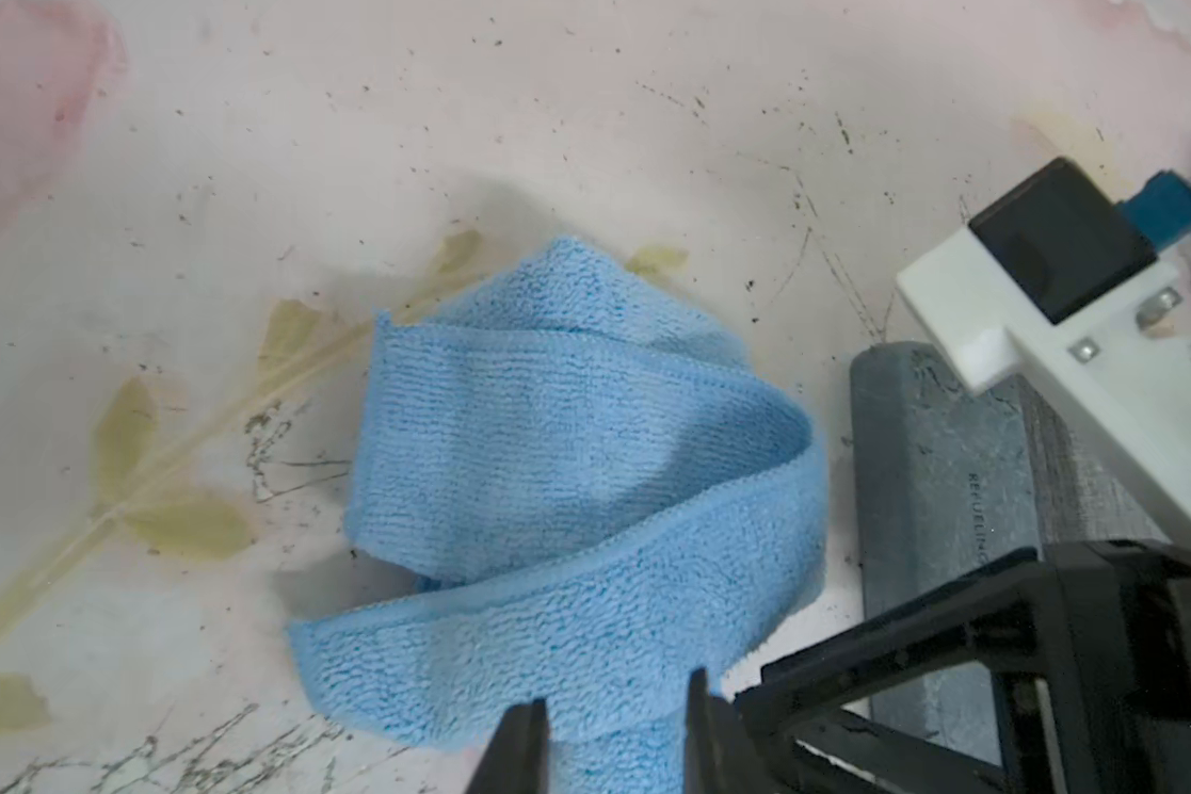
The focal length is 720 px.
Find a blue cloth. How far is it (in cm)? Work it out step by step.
Position in the image: (593, 481)
Edge pixels: (359, 443), (765, 638)
Span in pixels = sqrt((765 - 359)^2 + (638 - 443)^2) = 450 px
True span: about 11.2 cm
Distance from the camera = focal length * true span / span in pixels = 720 * 11.2 / 450 = 17.9 cm
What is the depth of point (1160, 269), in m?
0.152
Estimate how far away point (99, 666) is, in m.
0.170
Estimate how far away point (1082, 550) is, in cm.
14.3
